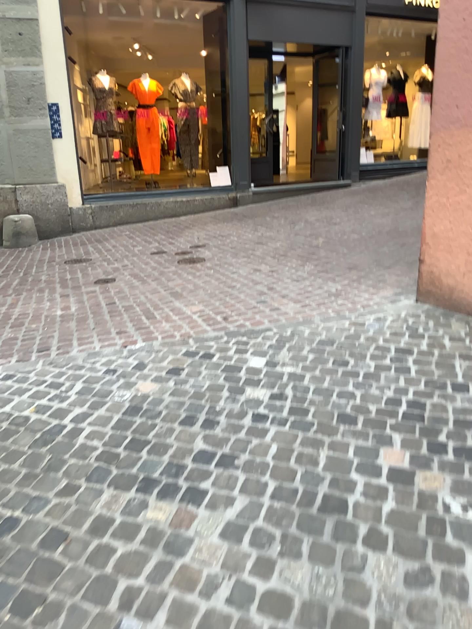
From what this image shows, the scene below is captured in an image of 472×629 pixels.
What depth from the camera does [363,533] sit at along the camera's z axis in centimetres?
168

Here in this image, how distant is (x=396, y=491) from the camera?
1.83 meters

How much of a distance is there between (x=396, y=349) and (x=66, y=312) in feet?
7.65

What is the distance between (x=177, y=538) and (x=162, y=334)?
1644 mm

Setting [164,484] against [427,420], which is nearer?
[164,484]

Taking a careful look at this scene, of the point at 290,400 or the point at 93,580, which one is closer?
the point at 93,580

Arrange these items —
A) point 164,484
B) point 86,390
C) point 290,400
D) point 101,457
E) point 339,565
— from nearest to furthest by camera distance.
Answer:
point 339,565, point 164,484, point 101,457, point 290,400, point 86,390

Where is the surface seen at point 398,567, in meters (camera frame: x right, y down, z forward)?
(0.49, 0.78, 1.55)

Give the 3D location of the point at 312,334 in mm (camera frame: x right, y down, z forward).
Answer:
(455, 157, 3068)

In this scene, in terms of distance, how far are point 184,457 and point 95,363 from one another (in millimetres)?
1025

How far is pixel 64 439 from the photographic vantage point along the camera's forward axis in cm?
224

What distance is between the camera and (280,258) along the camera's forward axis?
4781 millimetres

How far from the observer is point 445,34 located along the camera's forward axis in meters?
3.01

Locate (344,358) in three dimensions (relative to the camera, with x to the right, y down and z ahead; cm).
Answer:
(58, 27, 276)

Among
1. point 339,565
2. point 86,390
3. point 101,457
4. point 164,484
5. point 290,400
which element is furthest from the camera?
point 86,390

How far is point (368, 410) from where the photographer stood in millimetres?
2305

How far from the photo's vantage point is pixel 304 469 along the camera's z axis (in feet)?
6.46

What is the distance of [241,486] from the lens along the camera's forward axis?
1.91 metres

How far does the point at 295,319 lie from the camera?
3.31 meters

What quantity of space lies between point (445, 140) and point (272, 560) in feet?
8.46

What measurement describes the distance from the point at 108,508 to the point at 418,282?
2.56 m

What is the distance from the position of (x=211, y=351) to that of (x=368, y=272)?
1777mm

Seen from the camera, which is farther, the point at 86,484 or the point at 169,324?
the point at 169,324
